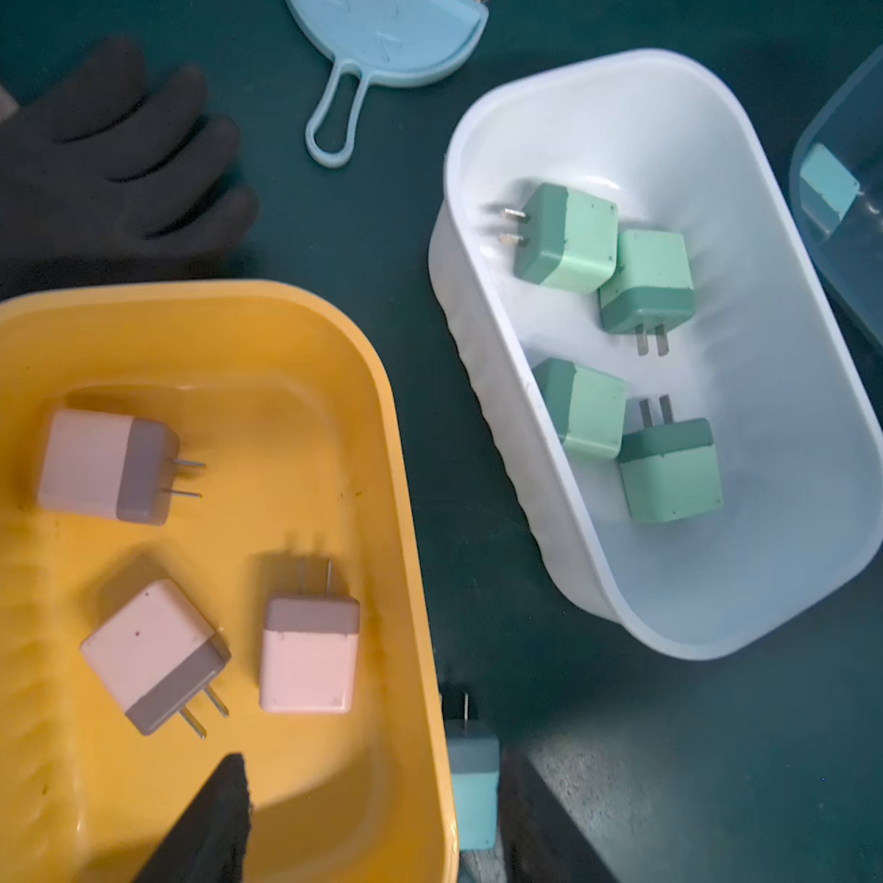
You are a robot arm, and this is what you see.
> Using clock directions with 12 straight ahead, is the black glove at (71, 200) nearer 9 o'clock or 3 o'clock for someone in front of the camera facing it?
3 o'clock
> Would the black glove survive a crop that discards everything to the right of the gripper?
yes
